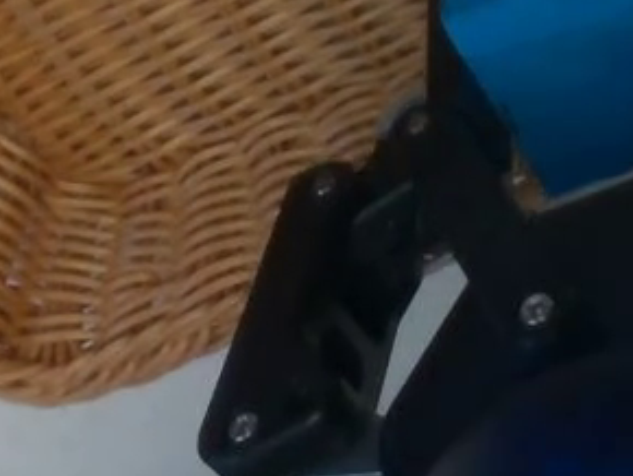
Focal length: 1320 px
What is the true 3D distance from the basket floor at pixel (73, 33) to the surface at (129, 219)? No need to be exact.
5 cm
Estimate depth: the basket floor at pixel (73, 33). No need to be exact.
35 cm
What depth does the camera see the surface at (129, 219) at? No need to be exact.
37 cm
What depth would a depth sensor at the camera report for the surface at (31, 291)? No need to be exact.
36 cm
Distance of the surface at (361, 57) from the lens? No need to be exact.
34 cm
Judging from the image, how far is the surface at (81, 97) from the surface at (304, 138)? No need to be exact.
6 cm
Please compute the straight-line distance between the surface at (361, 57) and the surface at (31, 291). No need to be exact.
11 cm
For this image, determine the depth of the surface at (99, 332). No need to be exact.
35 cm
